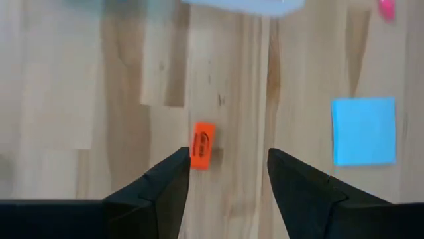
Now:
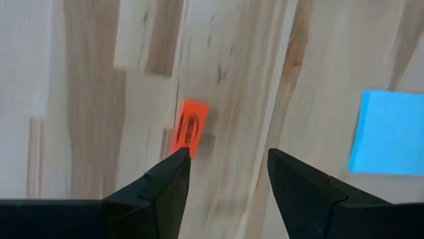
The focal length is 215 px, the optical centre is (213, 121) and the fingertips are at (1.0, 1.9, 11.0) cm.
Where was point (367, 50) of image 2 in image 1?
[326, 71]
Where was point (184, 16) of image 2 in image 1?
[189, 63]
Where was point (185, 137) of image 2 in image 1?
[199, 151]
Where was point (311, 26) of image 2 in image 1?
[282, 58]
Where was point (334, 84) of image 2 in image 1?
[308, 98]
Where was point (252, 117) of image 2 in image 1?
[249, 131]
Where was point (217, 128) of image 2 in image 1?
[223, 142]
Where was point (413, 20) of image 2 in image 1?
[354, 47]
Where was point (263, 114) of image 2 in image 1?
[257, 128]
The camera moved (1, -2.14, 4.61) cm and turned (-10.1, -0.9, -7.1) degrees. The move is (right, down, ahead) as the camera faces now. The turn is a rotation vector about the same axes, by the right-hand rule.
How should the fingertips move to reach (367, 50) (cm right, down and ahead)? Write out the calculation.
Same point in image 1: (326, 71)
Lens distortion: small
With the camera's turn undone = (326, 71) rotated by (10.1, 0.9, 7.1) degrees = (345, 44)
Shift in x = 345 − 367 = -22 px
Pixels from centre = 345 − 213 = 132 px
Depth = (focal length × move right − pixels from centre × move ahead) ÷ shift = (215 × 1 − 132 × 4.61) ÷ (-22) = (215 − 608.52) ÷ (-22) = -393.52 ÷ (-22) = 17.9 cm
Right of the camera ≈ 13.0 cm
Down from the camera ≈ -6.0 cm
Offset = (right, down, depth) − fingertips = (13.0, -6.0, 17.9) − (1.0, 1.9, 11.0) = (12.0, -7.9, 6.9) cm
Between the fingers? no
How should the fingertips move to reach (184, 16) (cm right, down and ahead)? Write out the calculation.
Same point in image 1: (189, 63)
Lens distortion: small
With the camera's turn undone = (189, 63) rotated by (10.1, 0.9, 7.1) degrees = (201, 17)
Shift in x = 201 − 184 = 17 px
Pixels from centre = 201 − 213 = -12 px
Depth = (focal length × move right − pixels from centre × move ahead) ÷ shift = (215 × 1 − (-12) × 4.61) ÷ 17 = (215 − (-55.32)) ÷ 17 = 270.32 ÷ 17 = 15.9 cm
Right of the camera = (x − centre x) × depth ÷ focal length = (184 − 213) × 15.9 ÷ 215 = -2.1 cm
Down from the camera = (y − centre y) × depth ÷ focal length = (16 − 121) × 15.9 ÷ 215 = -7.8 cm
Offset = (right, down, depth) − fingertips = (-2.1, -7.8, 15.9) − (1.0, 1.9, 11.0) = (-3.1, -9.7, 4.9) cm
Between the fingers? no
